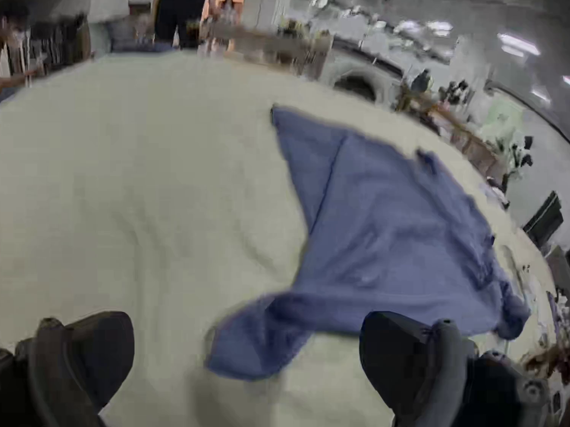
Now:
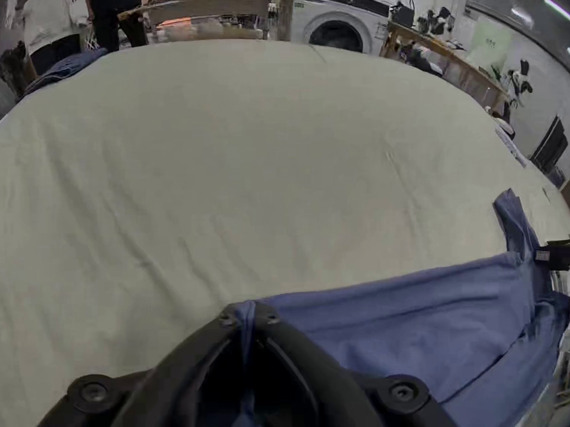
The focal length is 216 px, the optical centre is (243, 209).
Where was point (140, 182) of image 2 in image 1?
[233, 108]
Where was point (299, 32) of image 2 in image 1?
[327, 77]
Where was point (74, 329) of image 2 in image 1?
[190, 140]
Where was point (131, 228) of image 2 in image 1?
[230, 120]
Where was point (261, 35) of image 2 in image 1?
[296, 72]
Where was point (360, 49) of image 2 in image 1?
[372, 101]
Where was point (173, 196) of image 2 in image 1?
[251, 117]
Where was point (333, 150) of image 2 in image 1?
[329, 129]
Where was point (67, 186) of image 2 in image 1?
[184, 98]
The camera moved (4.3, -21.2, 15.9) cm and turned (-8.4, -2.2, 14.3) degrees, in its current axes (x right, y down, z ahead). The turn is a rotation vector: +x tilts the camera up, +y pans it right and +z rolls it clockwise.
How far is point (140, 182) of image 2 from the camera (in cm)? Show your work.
In image 1: (233, 108)
Lens distortion: too large to triangulate
Depth by eye ≈ 20.0 cm
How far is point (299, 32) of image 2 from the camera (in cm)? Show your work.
In image 1: (327, 77)
Lens distortion: too large to triangulate
Depth by eye ≈ 92.5 cm
